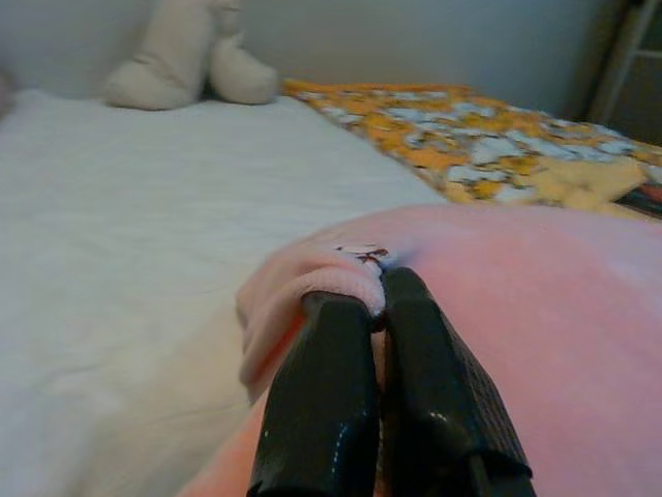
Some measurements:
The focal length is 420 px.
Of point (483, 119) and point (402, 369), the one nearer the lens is point (402, 369).
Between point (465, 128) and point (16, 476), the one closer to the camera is point (16, 476).
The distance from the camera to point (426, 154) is 890 mm.
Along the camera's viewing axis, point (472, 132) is 1105 mm out.
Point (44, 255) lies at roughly 486 mm from the camera.
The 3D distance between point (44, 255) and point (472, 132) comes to 986 mm.
